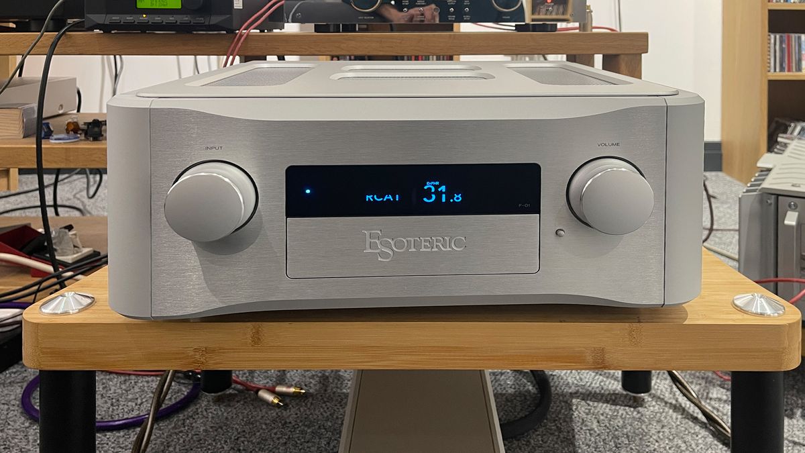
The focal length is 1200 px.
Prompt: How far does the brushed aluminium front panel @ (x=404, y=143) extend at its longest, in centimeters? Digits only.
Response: 36.5

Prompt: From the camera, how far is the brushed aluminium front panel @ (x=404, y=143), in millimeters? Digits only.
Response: 859

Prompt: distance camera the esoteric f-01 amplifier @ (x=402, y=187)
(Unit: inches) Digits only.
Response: 34.1

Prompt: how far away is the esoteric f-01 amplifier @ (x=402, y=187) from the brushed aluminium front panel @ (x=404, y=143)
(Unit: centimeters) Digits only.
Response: 3.3

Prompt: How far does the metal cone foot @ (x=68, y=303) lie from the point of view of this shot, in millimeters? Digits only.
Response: 918

